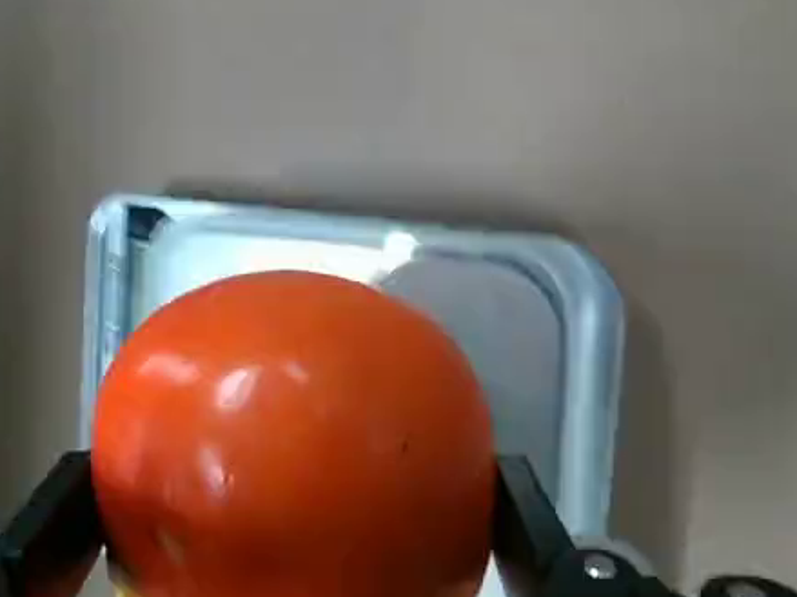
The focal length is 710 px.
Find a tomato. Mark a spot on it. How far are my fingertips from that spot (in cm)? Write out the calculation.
Where the fingertips would meet: at (301, 465), depth ≈ 15.6 cm
Tomato: at (295, 456), depth ≈ 11.5 cm
Forward = object depth − fingertip depth = 11.5 − 15.6 = -4.1 cm
Right of the fingertips ≈ 0.1 cm
Down from the fingertips ≈ -1.6 cm
Straight-line distance = √(forward² + right² + down²) = √((-4.1)² + 0.1² + (-1.6)²) = 4.4 cm
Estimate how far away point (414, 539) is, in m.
0.12
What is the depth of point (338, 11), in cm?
24.7
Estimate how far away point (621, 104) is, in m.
0.20
